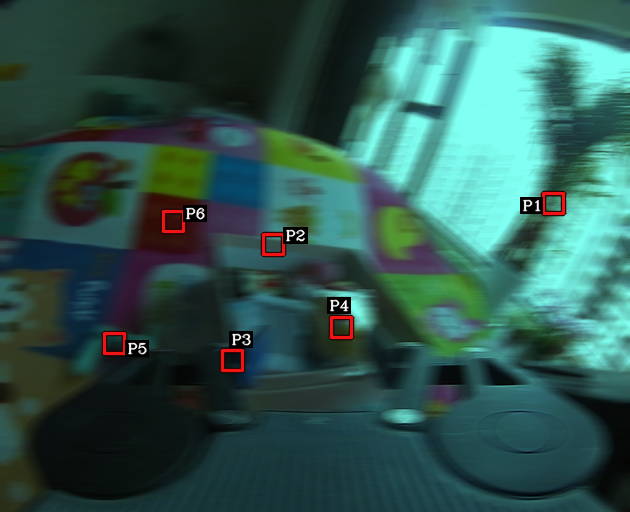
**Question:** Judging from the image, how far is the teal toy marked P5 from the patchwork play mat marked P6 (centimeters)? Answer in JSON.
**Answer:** {"answer_cm": 22.4}

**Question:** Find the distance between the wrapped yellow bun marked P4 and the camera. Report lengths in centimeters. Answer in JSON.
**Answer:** {"answer_cm": 23.5}

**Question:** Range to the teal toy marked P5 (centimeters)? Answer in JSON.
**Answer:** {"answer_cm": 20.8}

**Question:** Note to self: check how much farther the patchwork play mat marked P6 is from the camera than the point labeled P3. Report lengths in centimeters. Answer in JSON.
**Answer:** {"answer_cm": 29.5}

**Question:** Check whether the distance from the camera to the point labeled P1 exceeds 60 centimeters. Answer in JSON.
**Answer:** {"answer": true}

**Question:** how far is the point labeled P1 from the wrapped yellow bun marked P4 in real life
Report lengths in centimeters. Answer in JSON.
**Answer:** {"answer_cm": 161.5}

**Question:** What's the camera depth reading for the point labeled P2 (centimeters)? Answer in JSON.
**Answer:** {"answer_cm": 35.5}

